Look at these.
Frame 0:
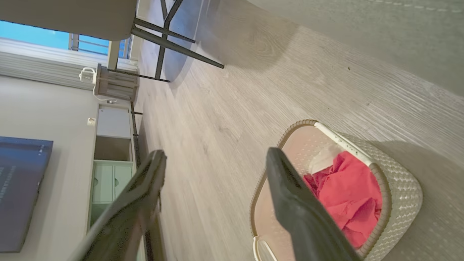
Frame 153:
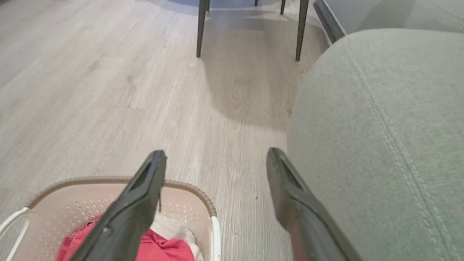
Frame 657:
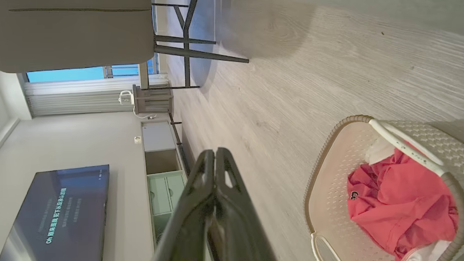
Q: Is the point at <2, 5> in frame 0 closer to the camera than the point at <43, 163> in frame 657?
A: yes
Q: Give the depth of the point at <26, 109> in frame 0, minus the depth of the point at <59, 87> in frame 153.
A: 1977 millimeters
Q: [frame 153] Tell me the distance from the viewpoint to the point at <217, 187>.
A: ~572 millimeters
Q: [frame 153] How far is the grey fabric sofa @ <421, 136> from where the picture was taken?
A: ~246 millimeters
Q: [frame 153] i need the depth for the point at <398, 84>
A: ~293 millimeters
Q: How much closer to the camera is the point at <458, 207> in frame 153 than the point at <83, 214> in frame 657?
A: 1982 millimeters
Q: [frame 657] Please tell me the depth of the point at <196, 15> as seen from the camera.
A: ~1838 millimeters
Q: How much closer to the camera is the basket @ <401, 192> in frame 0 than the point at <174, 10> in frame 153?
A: 913 millimeters
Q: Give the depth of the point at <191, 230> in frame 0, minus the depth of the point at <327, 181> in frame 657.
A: 731 millimeters
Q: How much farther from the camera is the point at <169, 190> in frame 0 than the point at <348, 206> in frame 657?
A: 1138 millimeters
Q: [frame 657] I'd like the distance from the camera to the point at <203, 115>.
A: ~1996 millimeters
